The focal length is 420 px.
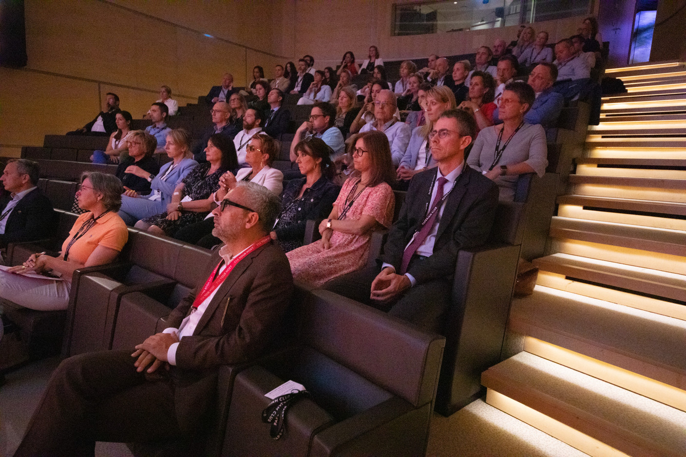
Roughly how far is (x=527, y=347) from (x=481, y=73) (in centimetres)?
198

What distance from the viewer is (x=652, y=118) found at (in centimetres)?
337

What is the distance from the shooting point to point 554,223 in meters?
2.49

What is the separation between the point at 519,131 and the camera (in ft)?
7.99

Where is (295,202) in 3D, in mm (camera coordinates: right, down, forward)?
(-280, -152, 2482)

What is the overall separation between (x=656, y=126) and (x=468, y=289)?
9.26 ft

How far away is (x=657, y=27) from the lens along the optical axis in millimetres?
7379

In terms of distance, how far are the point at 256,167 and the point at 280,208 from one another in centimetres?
137

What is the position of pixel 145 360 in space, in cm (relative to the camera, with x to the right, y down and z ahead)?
(-63, 42, 134)

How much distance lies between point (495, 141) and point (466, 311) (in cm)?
128

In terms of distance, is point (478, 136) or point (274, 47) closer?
point (478, 136)

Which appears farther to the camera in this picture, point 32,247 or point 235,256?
point 32,247

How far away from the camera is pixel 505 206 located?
6.17 feet

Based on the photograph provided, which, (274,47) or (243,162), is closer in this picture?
(243,162)

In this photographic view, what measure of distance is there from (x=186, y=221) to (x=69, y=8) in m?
5.75

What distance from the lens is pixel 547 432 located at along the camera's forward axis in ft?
5.17

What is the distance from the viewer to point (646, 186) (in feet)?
8.36

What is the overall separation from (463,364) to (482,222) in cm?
58

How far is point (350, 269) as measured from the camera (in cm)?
210

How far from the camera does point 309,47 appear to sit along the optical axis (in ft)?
31.6

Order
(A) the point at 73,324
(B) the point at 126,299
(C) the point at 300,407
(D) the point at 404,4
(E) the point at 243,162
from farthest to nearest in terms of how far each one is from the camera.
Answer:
(D) the point at 404,4 > (E) the point at 243,162 > (A) the point at 73,324 > (B) the point at 126,299 > (C) the point at 300,407

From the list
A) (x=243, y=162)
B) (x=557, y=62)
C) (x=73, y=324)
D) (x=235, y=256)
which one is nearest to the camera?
(x=235, y=256)

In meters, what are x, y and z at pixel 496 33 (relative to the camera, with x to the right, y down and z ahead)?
(2.83, -3.60, 7.76)
